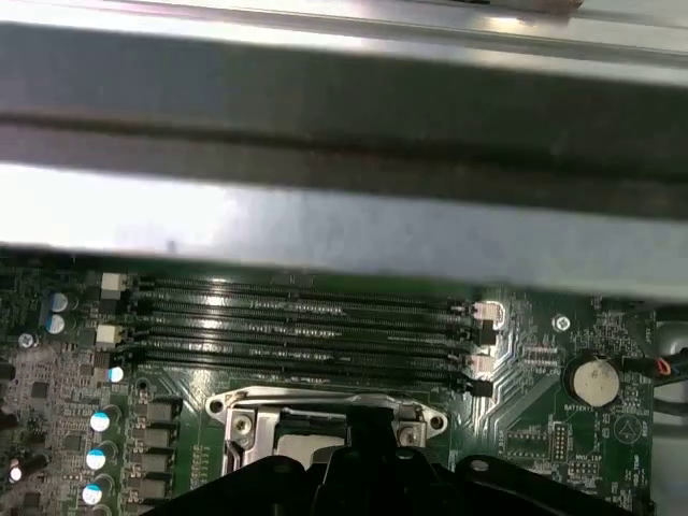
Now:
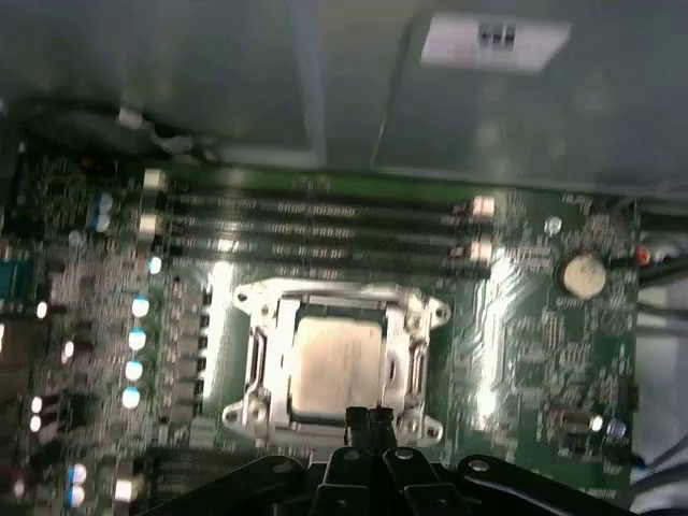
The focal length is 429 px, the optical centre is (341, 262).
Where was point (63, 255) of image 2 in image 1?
[13, 358]
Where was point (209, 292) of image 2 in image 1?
[178, 400]
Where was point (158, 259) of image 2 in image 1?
[119, 367]
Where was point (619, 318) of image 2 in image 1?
[633, 425]
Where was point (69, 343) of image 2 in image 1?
[16, 466]
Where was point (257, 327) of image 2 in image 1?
[232, 442]
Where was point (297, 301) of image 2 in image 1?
[276, 412]
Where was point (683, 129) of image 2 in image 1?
out of view
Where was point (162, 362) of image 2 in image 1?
[126, 480]
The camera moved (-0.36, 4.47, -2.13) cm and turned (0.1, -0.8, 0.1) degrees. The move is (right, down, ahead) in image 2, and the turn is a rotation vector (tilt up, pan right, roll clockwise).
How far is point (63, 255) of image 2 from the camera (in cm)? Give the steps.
Same point in image 1: (13, 358)
Lens distortion: small
Without the rotation = (13, 358) rotated by (-0.1, 0.8, -0.1) degrees = (22, 358)
Parallax in y = 358 - 255 = 103 px
Pixels from centre = 358 - 262 = 96 px
Depth = (focal length * move down - pixels from centre * move ahead) / parallax = (429 * 4.47 - 96 * (-2.13)) / 103 = (1917.63 - (-204.48)) / 103 = 2122.11 / 103 = 20.6 cm
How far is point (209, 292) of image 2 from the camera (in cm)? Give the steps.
Same point in image 1: (178, 400)
Lens distortion: small
Without the rotation = (178, 400) rotated by (-0.1, 0.8, -0.1) degrees = (185, 400)
Parallax in y = 400 - 292 = 108 px
Pixels from centre = 400 - 262 = 138 px
Depth = (focal length * move down - pixels from centre * move ahead) / parallax = (429 * 4.47 - 138 * (-2.13)) / 108 = (1917.63 - (-293.94)) / 108 = 2211.57 / 108 = 20.5 cm
